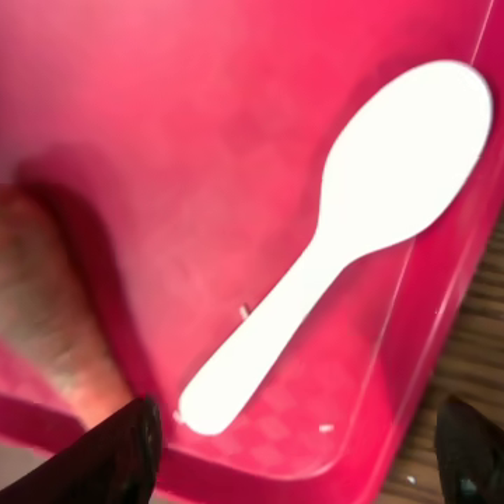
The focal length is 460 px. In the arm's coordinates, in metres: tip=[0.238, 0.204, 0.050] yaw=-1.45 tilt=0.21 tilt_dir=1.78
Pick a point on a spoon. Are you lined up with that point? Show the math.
Spoon: pixel (343, 238)
Going straight down, the gripper lands at: (335, 286)
Gap right in the picture ≈ 0.002 m
Gap up in the picture ≈ 0.020 m
Picture right, in the arm's axes = (cos(yaw), sin(yaw)) = (cos(-1.45), sin(-1.45)) = (0.121, -0.993)
Picture up, in the arm's axes = (-sin(yaw), cos(yaw)) = (0.993, 0.121)
Move = gap right × picture right + gap up × picture up = 0.002 × (0.121, -0.993) + 0.020 × (0.993, 0.121) = (0.020, 0.000) m
Goal = tip + move = (0.238, 0.204) + (0.020, 0.000) = (0.258, 0.204) m
Length of the move = √(0.020² + 0.000²) = 0.02000 m
Lined up (within 0.02 m)? 0.02000 ≥ 0.02, so no
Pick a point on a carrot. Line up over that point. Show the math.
Carrot: pixel (23, 294)
Going straight down, the gripper lands at: (335, 286)
Gap right in the picture ≈ -0.095 m
Gap up in the picture ≈ -0.002 m
Picture right, in the arm's axes = (cos(yaw), sin(yaw)) = (cos(-1.45), sin(-1.45)) = (0.121, -0.993)
Picture up, in the arm's axes = (-sin(yaw), cos(yaw)) = (0.993, 0.121)
Move = gap right × picture right + gap up × picture up = -0.095 × (0.121, -0.993) + (-0.002) × (0.993, 0.121) = (-0.013, 0.094) m
Goal = tip + move = (0.238, 0.204) + (-0.013, 0.094) = (0.225, 0.298) m
Length of the move = √((-0.013)² + 0.094²) = 0.095 m
Lined up to begin with (within 0.02 m)? 0.095 ≥ 0.02, so no
